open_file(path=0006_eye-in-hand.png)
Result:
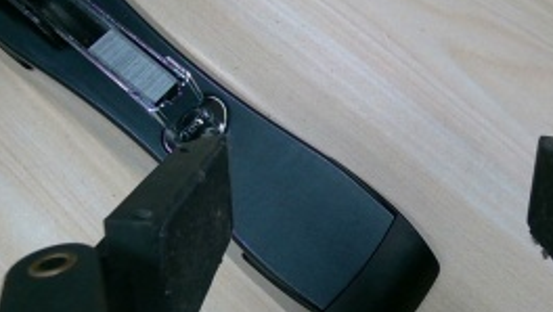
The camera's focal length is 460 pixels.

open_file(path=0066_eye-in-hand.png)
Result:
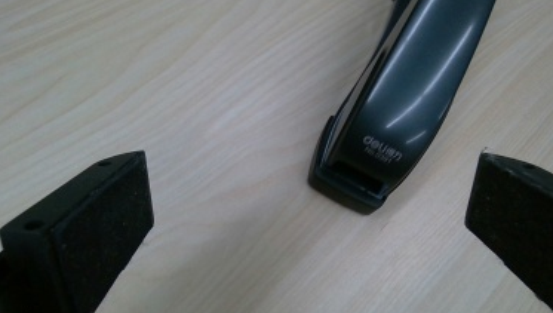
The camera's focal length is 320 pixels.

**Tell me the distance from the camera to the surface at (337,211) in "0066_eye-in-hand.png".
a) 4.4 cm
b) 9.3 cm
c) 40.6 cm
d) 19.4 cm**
d

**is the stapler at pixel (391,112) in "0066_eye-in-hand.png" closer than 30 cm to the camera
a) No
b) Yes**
b

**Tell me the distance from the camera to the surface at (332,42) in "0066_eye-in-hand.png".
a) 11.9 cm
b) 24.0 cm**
b

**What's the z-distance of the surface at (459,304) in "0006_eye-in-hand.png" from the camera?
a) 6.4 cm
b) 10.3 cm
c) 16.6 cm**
c

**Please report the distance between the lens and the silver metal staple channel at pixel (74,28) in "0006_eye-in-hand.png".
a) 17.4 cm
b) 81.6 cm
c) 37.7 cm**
a

